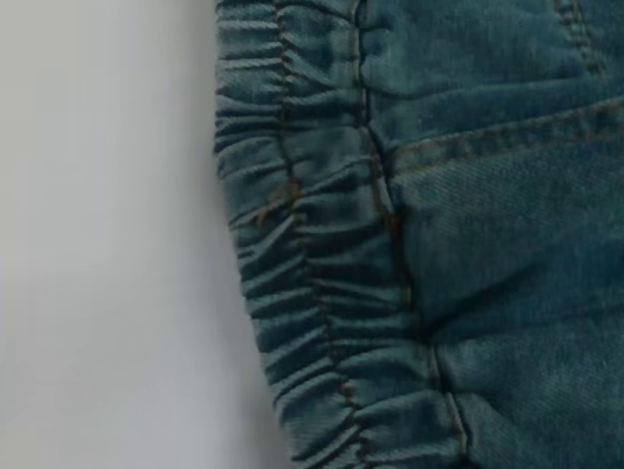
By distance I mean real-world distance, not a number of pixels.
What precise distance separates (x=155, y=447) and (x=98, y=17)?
5.38 inches

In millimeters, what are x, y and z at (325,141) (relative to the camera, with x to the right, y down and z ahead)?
(4, -27, 246)

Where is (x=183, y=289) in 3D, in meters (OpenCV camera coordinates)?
(-0.037, 0.016, 0.243)

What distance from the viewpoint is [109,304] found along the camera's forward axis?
241 millimetres

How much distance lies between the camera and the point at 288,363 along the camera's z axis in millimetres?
229

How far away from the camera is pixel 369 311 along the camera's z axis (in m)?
0.233

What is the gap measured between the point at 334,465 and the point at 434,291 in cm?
5.3

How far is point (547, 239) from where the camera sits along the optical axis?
229 mm

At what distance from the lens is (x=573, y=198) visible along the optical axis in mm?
228

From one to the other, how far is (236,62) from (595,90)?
0.343 feet

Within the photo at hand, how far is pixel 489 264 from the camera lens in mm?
229

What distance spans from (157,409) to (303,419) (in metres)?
0.041

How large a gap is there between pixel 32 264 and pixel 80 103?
0.173 ft

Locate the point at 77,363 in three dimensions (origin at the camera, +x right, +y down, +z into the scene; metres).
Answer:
(-0.065, 0.036, 0.236)

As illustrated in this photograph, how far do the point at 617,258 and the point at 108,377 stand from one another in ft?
0.470

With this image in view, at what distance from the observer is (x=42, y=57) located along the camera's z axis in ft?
0.876

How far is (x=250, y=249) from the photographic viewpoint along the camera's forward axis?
23.9 centimetres

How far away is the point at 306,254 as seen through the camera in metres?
0.235
